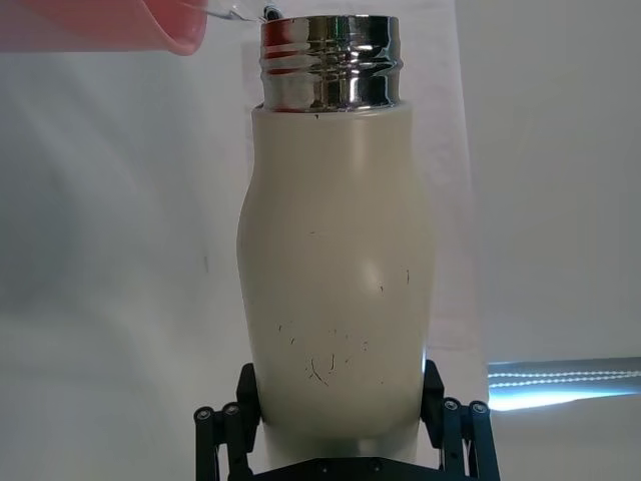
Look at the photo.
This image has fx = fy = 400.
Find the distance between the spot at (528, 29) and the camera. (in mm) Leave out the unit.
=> 626
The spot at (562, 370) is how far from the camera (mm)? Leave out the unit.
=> 735
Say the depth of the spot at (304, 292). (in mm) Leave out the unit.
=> 115
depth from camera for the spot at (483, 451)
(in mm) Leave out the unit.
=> 132
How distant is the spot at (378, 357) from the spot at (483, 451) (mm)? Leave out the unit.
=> 50
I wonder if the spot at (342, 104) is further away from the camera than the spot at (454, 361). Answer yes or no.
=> No
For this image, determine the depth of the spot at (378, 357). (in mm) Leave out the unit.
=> 126
